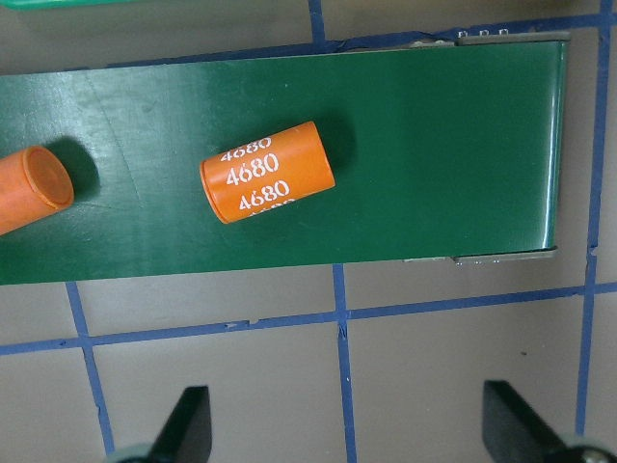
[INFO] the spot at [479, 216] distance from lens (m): 0.334
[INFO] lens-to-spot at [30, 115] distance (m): 0.312
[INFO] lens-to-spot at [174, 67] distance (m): 0.305
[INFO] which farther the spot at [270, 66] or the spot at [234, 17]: spot at [234, 17]
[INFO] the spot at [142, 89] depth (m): 0.308
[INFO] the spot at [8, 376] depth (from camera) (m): 0.435
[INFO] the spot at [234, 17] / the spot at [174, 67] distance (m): 0.087
